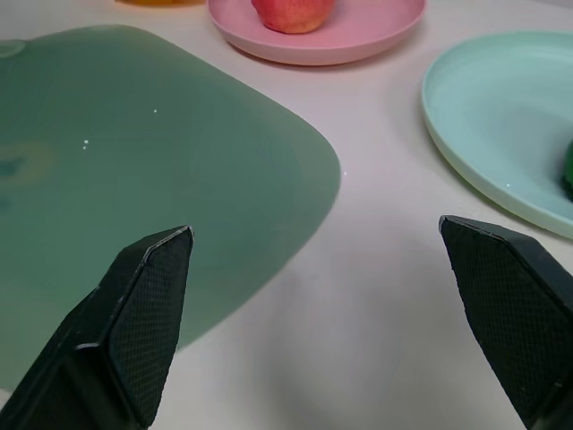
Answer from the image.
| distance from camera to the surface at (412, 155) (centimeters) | 22 |
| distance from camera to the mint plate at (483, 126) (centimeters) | 23 |
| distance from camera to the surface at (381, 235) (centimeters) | 18 |
